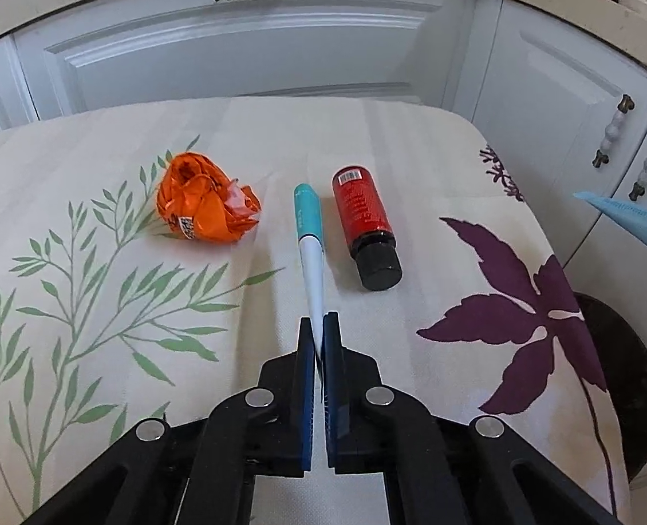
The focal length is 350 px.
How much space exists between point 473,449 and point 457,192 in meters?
0.19

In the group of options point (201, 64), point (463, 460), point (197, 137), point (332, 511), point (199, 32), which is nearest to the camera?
point (463, 460)

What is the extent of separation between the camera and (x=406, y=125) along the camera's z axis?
0.28m

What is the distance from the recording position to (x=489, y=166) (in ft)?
0.80

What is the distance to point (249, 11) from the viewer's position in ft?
1.36

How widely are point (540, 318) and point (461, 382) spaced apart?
62 mm

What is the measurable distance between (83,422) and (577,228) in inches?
24.53

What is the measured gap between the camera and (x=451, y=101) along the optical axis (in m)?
0.66

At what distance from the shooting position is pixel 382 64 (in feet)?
1.82

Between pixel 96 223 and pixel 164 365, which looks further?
pixel 96 223

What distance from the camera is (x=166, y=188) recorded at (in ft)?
0.55

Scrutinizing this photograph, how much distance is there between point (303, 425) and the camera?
0.250ft

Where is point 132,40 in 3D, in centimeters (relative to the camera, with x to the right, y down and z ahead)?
(-28.3, -32.3, 38.5)

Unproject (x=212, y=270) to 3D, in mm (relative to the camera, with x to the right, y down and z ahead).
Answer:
(-55, 5, 169)

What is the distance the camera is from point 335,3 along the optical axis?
0.44 metres

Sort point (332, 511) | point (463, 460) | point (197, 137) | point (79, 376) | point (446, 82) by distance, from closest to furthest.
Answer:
1. point (463, 460)
2. point (332, 511)
3. point (79, 376)
4. point (197, 137)
5. point (446, 82)

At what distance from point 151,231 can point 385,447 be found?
17.0cm

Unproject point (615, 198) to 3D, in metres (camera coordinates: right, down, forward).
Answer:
(0.421, -0.084, 0.368)

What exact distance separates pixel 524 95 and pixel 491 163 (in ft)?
1.24

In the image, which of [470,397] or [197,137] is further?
[197,137]

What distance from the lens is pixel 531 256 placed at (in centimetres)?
18.5

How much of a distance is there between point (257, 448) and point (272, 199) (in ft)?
0.52
